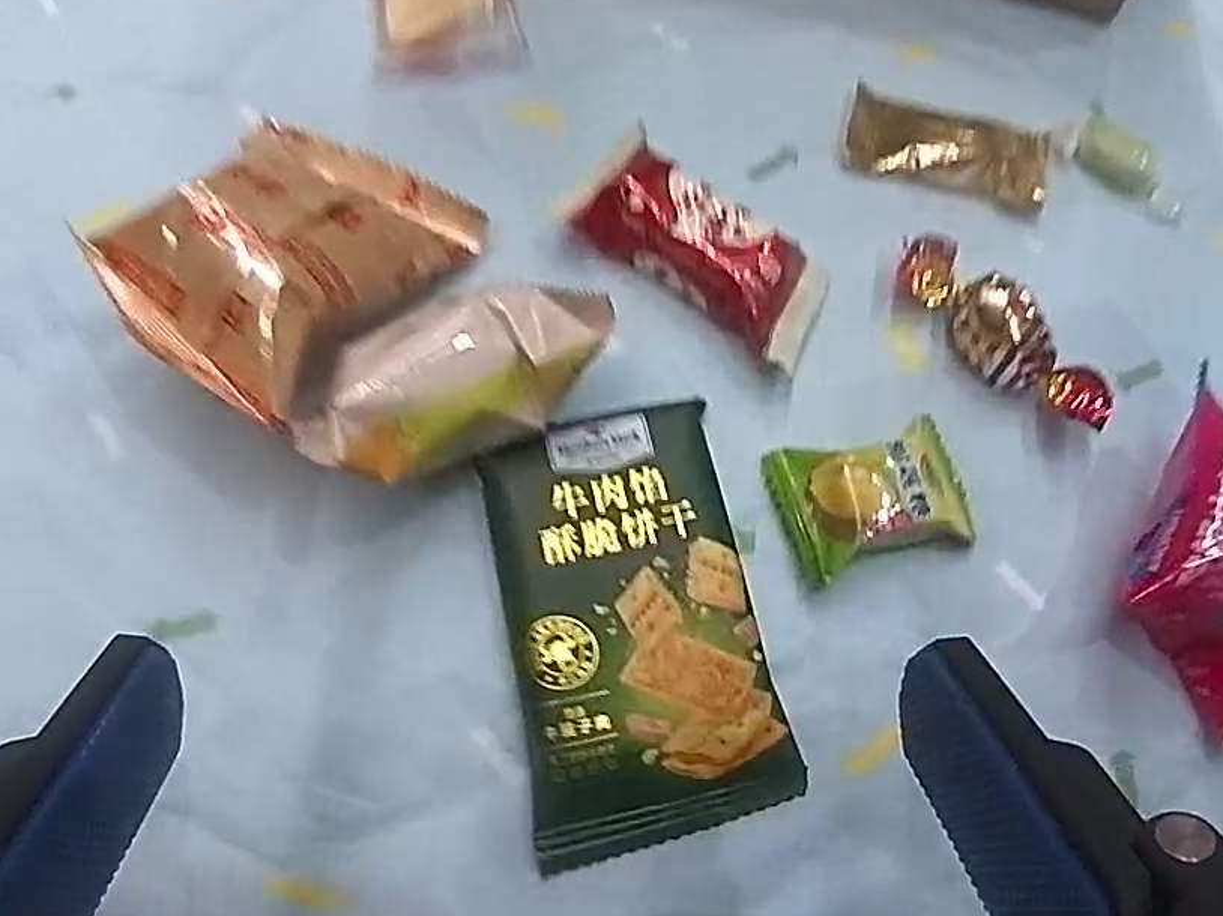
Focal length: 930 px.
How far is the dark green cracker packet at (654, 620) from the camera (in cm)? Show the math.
Actual size: about 4.6 cm
Edges: (515, 661), (747, 594)
Apparent size = sqrt((747 - 515)^2 + (661 - 594)^2) = 241 px
Distance from the camera = focal length * actual size / apparent size = 930 * 4.6 / 241 = 17.8 cm
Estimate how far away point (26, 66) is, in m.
0.252
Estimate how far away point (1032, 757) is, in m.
0.081
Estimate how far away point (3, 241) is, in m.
0.224
